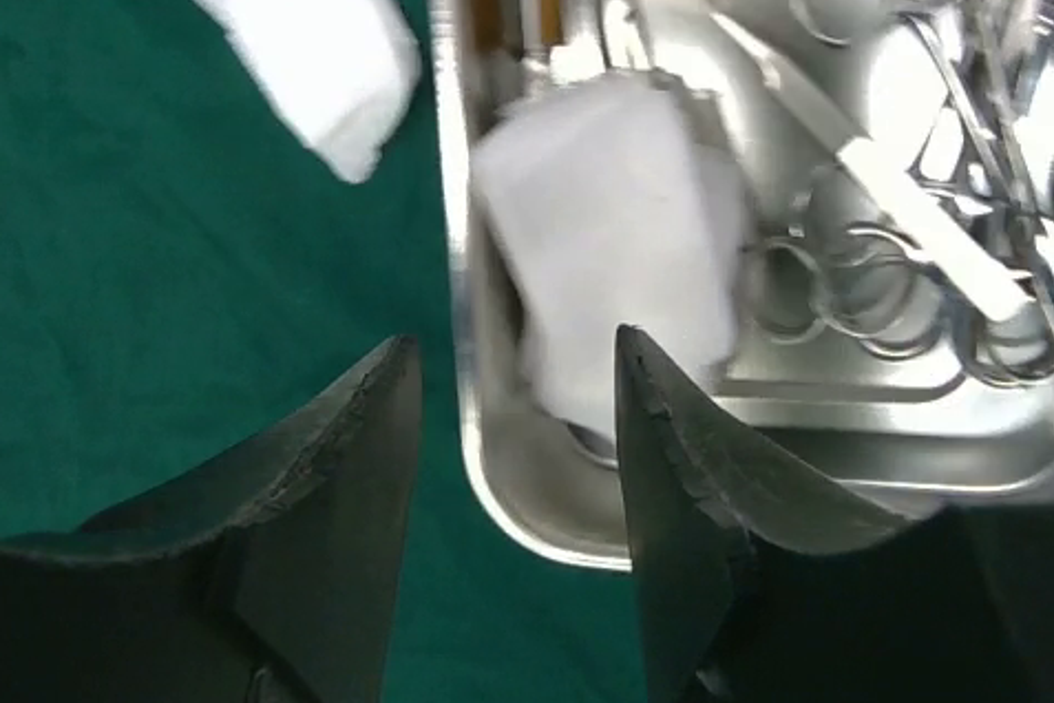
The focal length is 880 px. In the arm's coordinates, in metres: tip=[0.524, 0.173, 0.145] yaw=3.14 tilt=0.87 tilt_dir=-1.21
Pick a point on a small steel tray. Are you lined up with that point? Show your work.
Small steel tray: at (873, 443)
Where the gripper would land if lowered vertically: (636, 295)
Gap right in the image ≈ 0.053 m
Gap up in the image ≈ -0.043 m
Image right, in the arm's axes = (cos(yaw), sin(yaw)) = (cos(3.14), sin(3.14)) = (-1.000, 0.002)
Image up, in the arm's axes = (-sin(yaw), cos(yaw)) = (-0.002, -1.000)
Move = gap right × image right + gap up × image up = 0.053 × (-1.000, 0.002) + (-0.043) × (-0.002, -1.000) = (-0.053, 0.043) m
Goal = tip + move = (0.524, 0.173) + (-0.053, 0.043) = (0.471, 0.216) m
Distance to move = √((-0.053)² + 0.043²) = 0.068 m
Lined up (within 0.02 m)? 0.068 ≥ 0.02, so no
